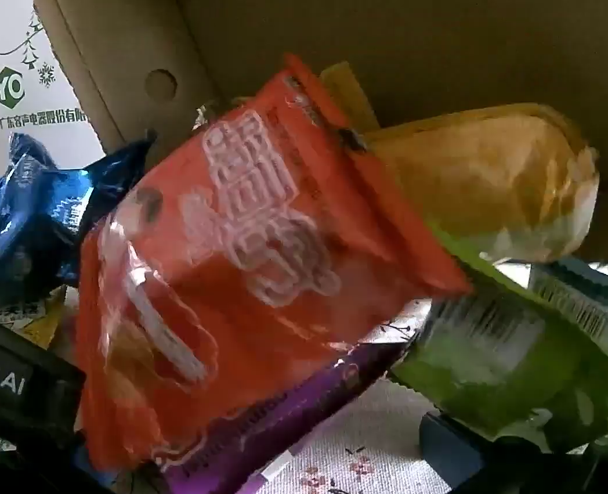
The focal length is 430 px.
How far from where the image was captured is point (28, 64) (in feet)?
1.381

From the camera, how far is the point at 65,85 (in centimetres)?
42.5

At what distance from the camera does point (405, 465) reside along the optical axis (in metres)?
0.133

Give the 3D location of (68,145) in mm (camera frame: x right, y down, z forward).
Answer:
(-284, -134, 464)

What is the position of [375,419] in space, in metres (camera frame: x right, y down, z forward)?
(0.027, 0.064, 0.150)

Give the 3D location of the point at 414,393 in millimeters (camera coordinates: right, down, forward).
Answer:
(45, 57, 162)

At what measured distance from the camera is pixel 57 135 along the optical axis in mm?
461

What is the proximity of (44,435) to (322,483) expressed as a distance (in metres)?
0.090

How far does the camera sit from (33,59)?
416mm

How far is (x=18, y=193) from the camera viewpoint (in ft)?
0.523

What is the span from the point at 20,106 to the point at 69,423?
540mm

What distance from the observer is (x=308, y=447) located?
0.457 feet

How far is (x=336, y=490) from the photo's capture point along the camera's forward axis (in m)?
0.124

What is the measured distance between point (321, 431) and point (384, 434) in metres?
0.023

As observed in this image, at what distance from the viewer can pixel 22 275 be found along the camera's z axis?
16.5cm
